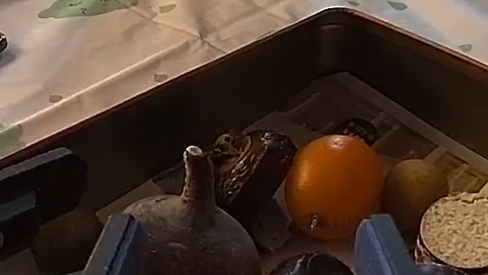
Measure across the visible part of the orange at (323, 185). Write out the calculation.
True size ≈ 3.4 cm
Edges: (287, 178), (380, 196)
Size in the image = √((380 - 287)² + (196 - 178)²) = 95 px
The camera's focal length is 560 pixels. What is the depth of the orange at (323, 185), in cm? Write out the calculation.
Distance from the camera = focal length × true size / size in the image = 560 × 3.4 / 95 = 20.0 cm
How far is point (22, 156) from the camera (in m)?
0.17
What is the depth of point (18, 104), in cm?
27.5
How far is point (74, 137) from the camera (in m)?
0.19
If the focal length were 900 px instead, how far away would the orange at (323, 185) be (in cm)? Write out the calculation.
Distance from the camera = focal length × true size / size in the image = 900 × 3.4 / 95 = 32.2 cm
